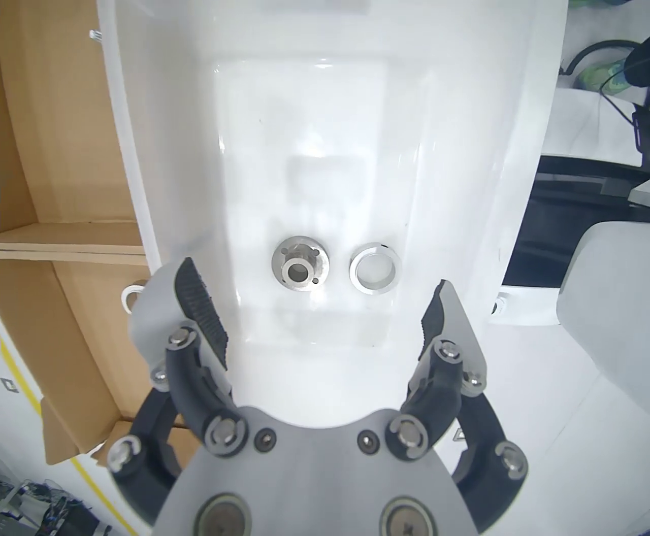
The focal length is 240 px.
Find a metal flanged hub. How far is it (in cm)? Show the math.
Location: (298, 263)
Endpoints: (271, 263), (328, 263)
Span in the image = 328 - 271 = 57 px
True span ≈ 5.4 cm
Depth = focal length · true span / span in the image = 240 · 5.4 / 57 = 22.7 cm
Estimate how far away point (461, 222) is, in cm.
21.9
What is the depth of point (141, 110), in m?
0.123
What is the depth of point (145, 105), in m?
0.126
